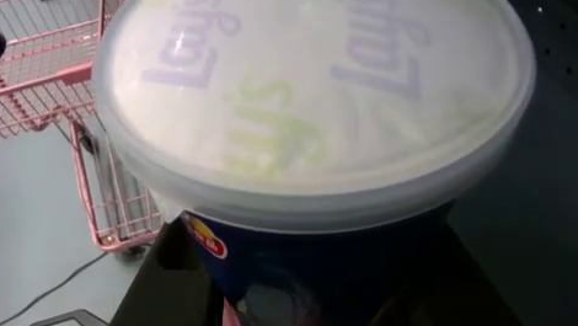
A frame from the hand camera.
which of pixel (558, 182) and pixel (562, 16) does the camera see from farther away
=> Pixel (562, 16) lies farther out.
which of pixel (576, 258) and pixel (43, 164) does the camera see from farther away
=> Pixel (43, 164) lies farther out.
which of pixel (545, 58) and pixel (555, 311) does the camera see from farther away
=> Pixel (545, 58) lies farther out.
